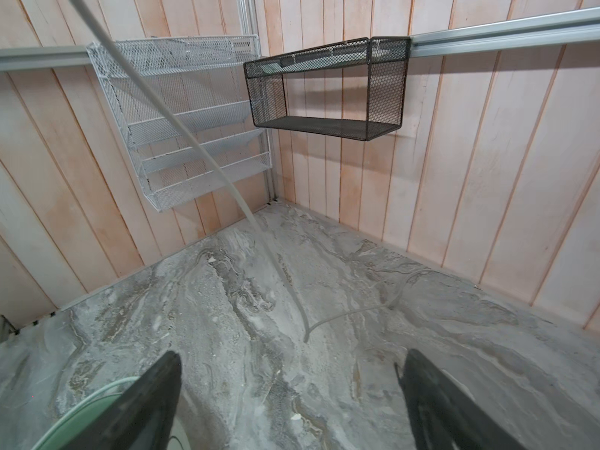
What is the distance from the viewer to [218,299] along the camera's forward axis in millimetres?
507

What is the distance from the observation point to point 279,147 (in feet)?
2.663

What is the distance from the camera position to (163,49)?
0.488 meters

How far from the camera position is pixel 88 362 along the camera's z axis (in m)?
0.413

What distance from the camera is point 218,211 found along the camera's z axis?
0.803 meters

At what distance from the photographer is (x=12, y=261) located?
1.662 ft

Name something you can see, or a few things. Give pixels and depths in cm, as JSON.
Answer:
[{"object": "table", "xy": [248, 315], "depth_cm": 46.9}]

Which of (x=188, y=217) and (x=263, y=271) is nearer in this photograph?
(x=263, y=271)

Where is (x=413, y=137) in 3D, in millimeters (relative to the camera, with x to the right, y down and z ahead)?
(223, -164, 505)

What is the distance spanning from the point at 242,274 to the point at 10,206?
479mm

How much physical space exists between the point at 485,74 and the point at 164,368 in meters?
0.523

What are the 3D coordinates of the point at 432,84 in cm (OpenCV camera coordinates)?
(23.2, -23.2, 44.9)

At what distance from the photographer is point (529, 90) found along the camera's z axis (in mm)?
368

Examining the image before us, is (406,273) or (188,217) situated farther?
(188,217)

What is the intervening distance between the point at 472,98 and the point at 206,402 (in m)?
0.595

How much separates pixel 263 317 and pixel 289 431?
17.4 cm

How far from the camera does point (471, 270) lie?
20.37 inches

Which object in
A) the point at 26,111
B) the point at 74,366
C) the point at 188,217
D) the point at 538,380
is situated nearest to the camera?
the point at 538,380
